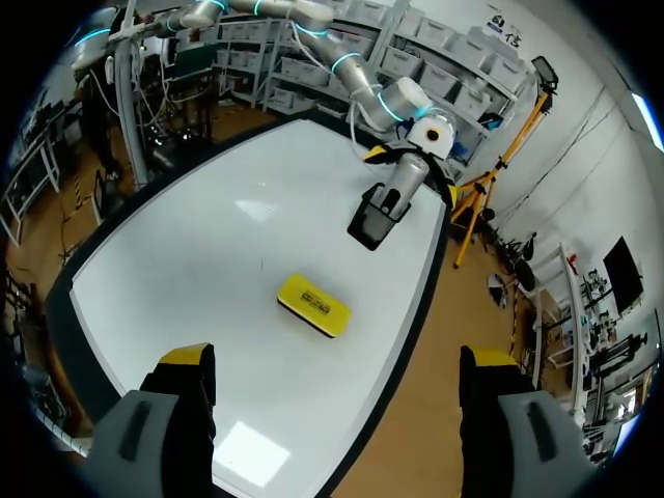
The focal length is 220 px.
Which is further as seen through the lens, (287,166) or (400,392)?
(400,392)

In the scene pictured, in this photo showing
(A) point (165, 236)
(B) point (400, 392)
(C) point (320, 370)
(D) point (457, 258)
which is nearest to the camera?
(C) point (320, 370)

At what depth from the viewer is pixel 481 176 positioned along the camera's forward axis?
1655mm

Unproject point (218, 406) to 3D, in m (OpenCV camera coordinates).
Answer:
(-0.162, 0.207, 0.211)

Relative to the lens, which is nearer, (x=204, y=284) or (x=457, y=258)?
(x=204, y=284)

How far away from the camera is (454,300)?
1472mm

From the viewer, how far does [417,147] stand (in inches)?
13.94

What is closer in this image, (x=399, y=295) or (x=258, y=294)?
(x=258, y=294)

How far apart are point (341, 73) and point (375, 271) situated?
1.587 feet

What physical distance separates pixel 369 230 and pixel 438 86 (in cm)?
170.1

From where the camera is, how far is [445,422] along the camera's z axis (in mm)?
936

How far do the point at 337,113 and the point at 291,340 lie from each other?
2200 millimetres

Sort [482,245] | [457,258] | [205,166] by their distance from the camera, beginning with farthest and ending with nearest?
[482,245] → [457,258] → [205,166]

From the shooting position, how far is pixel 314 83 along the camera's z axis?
167.4 centimetres

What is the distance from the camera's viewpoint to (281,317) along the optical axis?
31.2 cm

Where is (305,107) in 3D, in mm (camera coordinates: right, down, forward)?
(-351, -1610, 1997)

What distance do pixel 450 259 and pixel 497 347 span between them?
34.97 inches

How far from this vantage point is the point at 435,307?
1387mm

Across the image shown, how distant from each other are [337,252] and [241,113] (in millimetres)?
2627

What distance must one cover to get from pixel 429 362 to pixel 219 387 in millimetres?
1274

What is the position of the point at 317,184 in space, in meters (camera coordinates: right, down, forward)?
(-0.046, -0.165, 0.497)

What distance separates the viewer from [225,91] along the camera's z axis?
2.09m

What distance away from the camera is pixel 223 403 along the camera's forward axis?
0.22 meters
